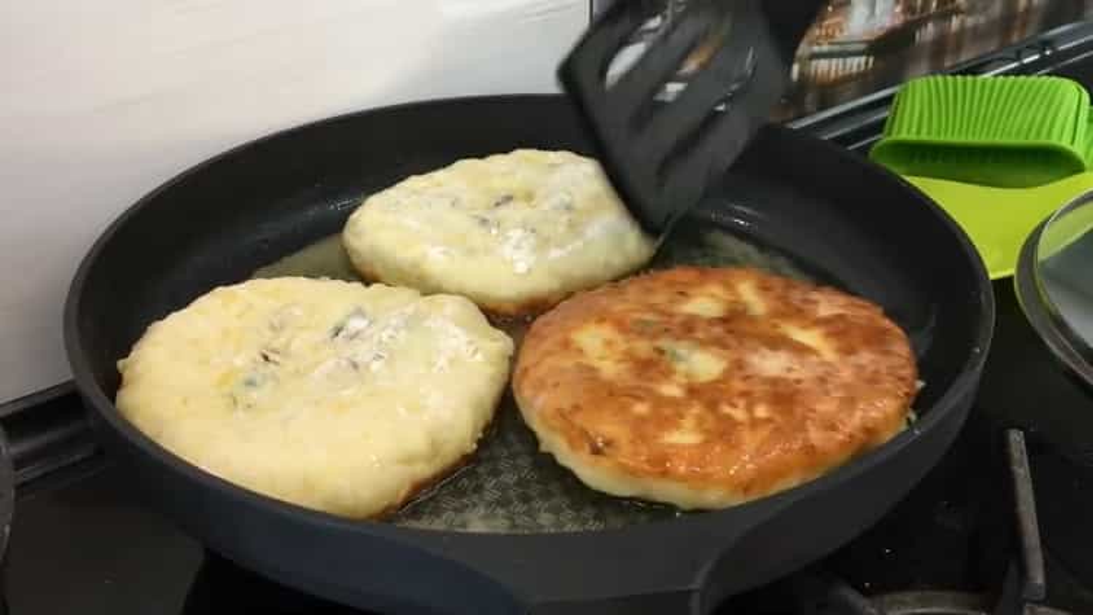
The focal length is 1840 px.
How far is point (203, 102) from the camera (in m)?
0.675
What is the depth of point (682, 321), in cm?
64.4
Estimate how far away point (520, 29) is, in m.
0.745
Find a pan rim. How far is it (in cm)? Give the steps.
Location: (405, 531)
Edge pixels: (70, 356), (966, 385)
Size in pixels = sqrt((966 - 70)^2 + (385 - 356)^2) = 896 px
Real size ≈ 27.3 cm
Distance from the camera = focal length * real size / size in pixels = 1840 * 27.3 / 896 = 56.1 cm
